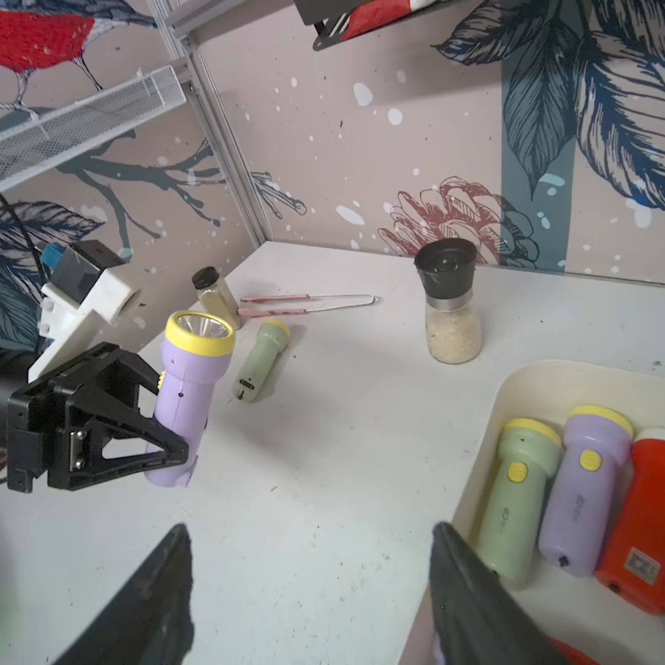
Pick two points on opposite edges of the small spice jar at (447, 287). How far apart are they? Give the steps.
Real span: about 13.5 cm
Endpoints: (445, 239), (452, 363)
Span in the image = sqrt((452 - 445)^2 + (363 - 239)^2) = 124 px
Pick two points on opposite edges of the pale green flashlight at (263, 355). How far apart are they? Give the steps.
Real span: about 11.6 cm
Endpoints: (243, 401), (280, 321)
Span in the image = sqrt((280 - 243)^2 + (401 - 321)^2) = 88 px
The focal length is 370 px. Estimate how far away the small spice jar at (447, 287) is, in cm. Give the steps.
Depth = focal length * real span / span in the image = 370 * 13.5 / 124 = 40.3 cm
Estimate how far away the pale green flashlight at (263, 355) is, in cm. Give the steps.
Depth = focal length * real span / span in the image = 370 * 11.6 / 88 = 48.8 cm
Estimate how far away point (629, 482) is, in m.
0.29
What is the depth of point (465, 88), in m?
0.48
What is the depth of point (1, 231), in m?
0.58
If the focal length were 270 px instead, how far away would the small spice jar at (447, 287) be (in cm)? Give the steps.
Depth = focal length * real span / span in the image = 270 * 13.5 / 124 = 29.4 cm
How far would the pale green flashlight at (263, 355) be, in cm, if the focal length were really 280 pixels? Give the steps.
Depth = focal length * real span / span in the image = 280 * 11.6 / 88 = 36.9 cm
